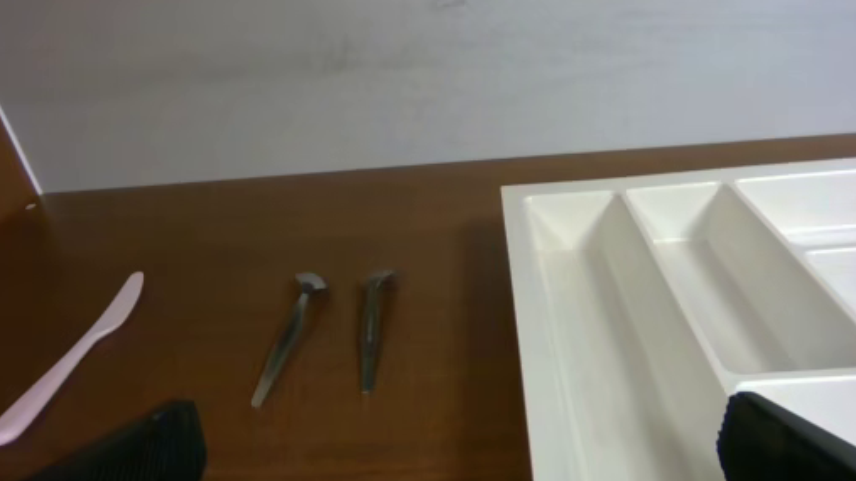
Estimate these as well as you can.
Q: Which way to the long shiny metal handle located at <289, 336> from the tool tip, left or right?
A: Pretty sure it's left.
Q: How much does the wrist need to advance for the fingertips to be even with the long shiny metal handle located at <289, 336> (inches)?
A: The long shiny metal handle located at <289, 336> is 9.3 inches ahead.
